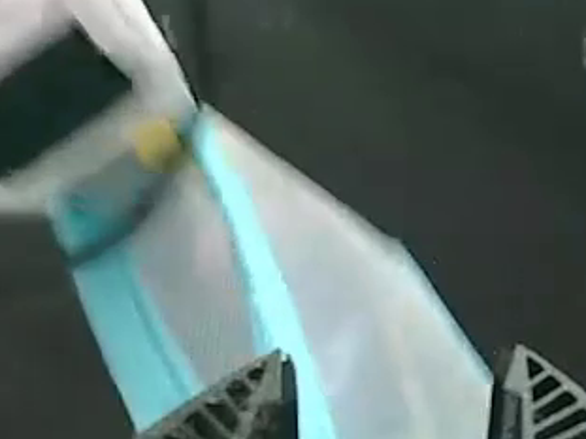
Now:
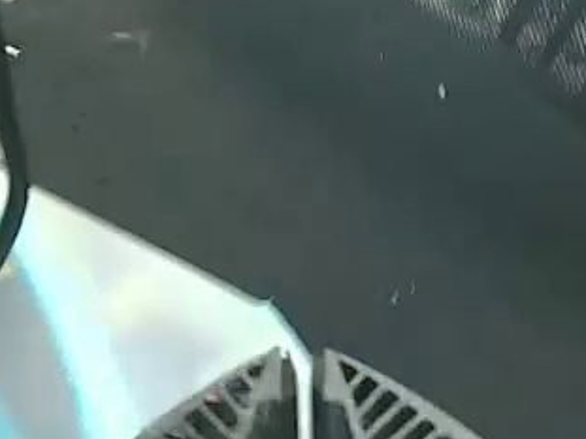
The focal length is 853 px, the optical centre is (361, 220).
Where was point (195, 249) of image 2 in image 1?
[341, 190]
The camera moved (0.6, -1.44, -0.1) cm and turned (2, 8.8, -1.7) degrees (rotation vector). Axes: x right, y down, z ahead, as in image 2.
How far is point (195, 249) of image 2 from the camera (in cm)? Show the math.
In image 1: (341, 190)
Lens distortion: small
Corrected for the turn = (341, 190) rotated by (-2, -8.8, 1.7) degrees = (209, 217)
Disparity in y = 217 − 249 = -32 px
Pixels from centre = 217 − 220 = -3 px
Depth = (focal length × move down − pixels from centre × move ahead) ÷ disparity = (853 × (-1.44) − (-3) × (-0.1)) ÷ (-32) = (-1228.32 − 0.3) ÷ (-32) = -1228.62 ÷ (-32) = 38.4 cm
